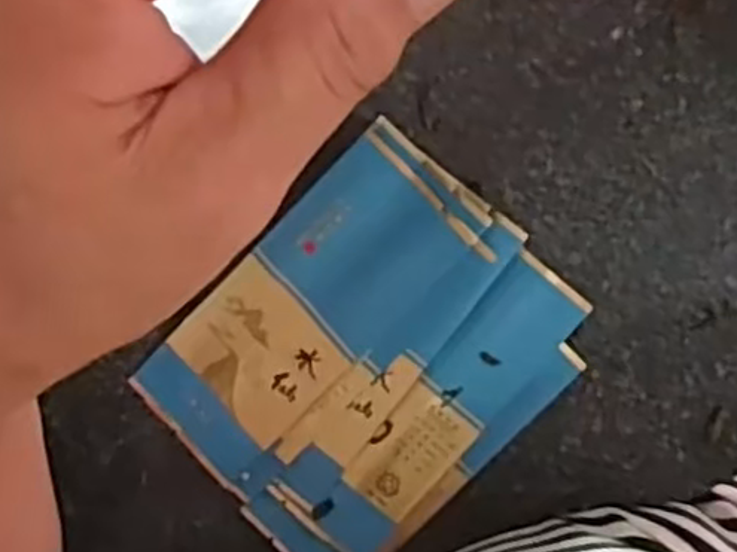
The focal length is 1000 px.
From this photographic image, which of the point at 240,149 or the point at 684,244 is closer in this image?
the point at 240,149

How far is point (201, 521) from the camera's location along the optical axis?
379mm

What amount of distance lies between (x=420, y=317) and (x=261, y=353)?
0.059 meters

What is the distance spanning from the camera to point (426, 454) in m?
0.370

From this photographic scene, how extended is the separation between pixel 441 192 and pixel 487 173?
0.036 metres

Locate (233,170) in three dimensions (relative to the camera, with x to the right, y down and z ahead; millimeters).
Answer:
(-20, -16, 149)

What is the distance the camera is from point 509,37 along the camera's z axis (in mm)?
369

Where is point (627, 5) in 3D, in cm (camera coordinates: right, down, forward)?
(9.7, -10.2, 36.9)

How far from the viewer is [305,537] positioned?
1.227 ft

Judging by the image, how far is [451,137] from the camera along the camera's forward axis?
37.1 centimetres

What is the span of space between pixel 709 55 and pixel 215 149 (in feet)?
0.907

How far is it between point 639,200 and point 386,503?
148mm

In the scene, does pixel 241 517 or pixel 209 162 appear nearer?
pixel 209 162

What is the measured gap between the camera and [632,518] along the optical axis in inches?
14.01

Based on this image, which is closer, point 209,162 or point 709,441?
point 209,162

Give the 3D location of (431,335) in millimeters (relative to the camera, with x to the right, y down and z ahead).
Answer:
(23, 22, 361)

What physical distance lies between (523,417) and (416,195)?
95mm

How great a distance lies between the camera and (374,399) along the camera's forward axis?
1.200ft

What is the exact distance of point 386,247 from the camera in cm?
34.9

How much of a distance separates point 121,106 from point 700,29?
285 millimetres

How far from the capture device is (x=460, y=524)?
0.378m
